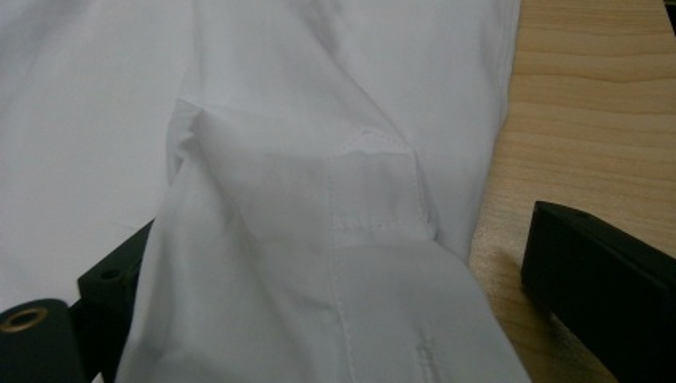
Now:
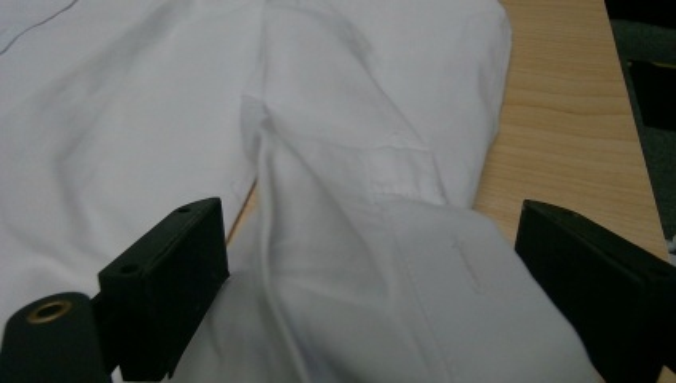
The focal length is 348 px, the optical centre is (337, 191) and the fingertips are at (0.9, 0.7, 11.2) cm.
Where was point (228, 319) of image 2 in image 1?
out of view
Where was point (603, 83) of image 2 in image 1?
[646, 36]
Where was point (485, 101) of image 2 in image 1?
[489, 72]
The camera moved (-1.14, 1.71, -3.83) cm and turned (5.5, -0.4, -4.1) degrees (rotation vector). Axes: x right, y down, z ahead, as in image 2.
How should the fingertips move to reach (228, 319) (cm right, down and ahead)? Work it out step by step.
In image 1: out of view, so can't triangulate
Estimated depth ≈ 9.9 cm
Right of the camera = (x - centre x) · depth / focal length = (228 - 337) · 9.9 / 348 = -3.1 cm
Down from the camera = (y - centre y) · depth / focal length = (319 - 191) · 9.9 / 348 = 3.6 cm
From the fingertips = (right, down, depth) - fingertips = (-3.1, 3.6, 9.9) - (0.9, 0.7, 11.2) = (-4.0, 2.9, -1.3) cm
Would the fingertips close on that exact spot? no
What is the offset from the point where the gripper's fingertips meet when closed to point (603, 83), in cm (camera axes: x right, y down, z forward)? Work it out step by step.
In image 1: (646, 36)
Lens distortion: small
With the camera's turn undone = (646, 36) rotated by (-5.5, 0.4, 4.1) degrees = (649, 95)
Disparity in x = 649 - 603 = 46 px
Pixels from centre = 649 - 337 = 312 px
Depth = (focal length · move right - pixels from centre · move ahead) / disparity = (348 · (-1.14) - 312 · (-3.83)) / 46 = (-396.72 - (-1194.96)) / 46 = 798.24 / 46 = 17.4 cm
Right of the camera ≈ 13.5 cm
Down from the camera ≈ -5.5 cm
From the fingertips = (right, down, depth) - fingertips = (13.5, -5.5, 17.4) - (0.9, 0.7, 11.2) = (12.6, -6.2, 6.2) cm
Would the fingertips close on that exact spot? no
